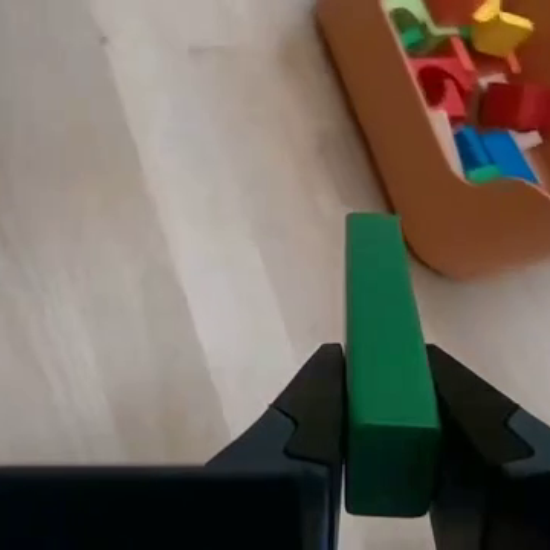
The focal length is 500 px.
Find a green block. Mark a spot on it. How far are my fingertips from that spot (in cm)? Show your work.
Where the fingertips would meet: at (380, 362), depth ~ 10.9 cm
Green block: at (394, 420), depth ~ 7.4 cm
Ahead = object depth - fingertip depth = 7.4 - 10.9 = -3.5 cm
Right of the fingertips ~ -0.1 cm
Down from the fingertips ~ 0.3 cm
Total distance = sqrt(ahead**2 + right**2 + down**2) = sqrt((-3.5)**2 + (-0.1)**2 + 0.3**2) = 3.5 cm
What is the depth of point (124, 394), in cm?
22.8
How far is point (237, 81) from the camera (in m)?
0.31
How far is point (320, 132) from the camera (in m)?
0.32
